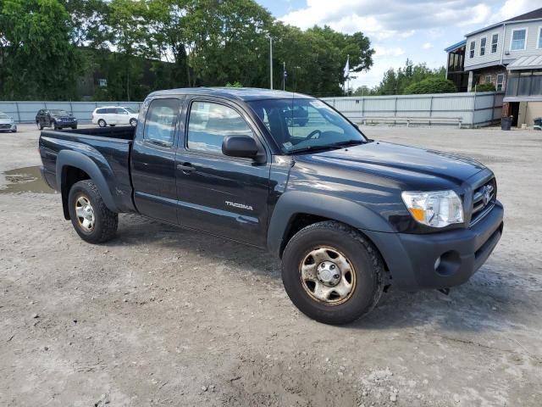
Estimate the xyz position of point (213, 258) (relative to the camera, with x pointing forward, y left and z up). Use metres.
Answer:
(4.91, 0.64, -0.62)

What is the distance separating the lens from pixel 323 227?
10.9ft

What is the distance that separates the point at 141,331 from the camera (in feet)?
11.1

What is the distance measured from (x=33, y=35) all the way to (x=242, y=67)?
22441 millimetres

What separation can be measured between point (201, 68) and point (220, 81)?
263cm

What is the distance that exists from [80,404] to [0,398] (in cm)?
50

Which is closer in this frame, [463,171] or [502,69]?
[463,171]

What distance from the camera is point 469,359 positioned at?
9.77ft

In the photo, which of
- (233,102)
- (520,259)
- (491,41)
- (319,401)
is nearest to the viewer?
(319,401)

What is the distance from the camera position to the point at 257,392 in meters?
2.70

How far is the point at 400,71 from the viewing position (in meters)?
64.2

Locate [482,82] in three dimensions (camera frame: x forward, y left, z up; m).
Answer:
(39.91, -19.35, 11.05)

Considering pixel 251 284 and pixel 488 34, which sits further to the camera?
pixel 488 34

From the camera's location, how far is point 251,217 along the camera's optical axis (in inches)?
149

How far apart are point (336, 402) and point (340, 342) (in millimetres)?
647

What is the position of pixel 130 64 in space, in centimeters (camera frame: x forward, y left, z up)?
(5278, 1698, 1688)

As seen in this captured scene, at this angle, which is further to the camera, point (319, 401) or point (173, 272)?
point (173, 272)

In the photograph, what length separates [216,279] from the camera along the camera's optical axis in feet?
14.3

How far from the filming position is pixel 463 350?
3082 mm

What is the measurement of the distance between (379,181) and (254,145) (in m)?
1.05

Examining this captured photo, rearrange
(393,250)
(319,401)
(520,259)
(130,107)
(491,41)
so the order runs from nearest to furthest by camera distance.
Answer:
(319,401)
(393,250)
(520,259)
(491,41)
(130,107)

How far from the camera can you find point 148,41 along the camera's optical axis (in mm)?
51562

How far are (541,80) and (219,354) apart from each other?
1237 inches
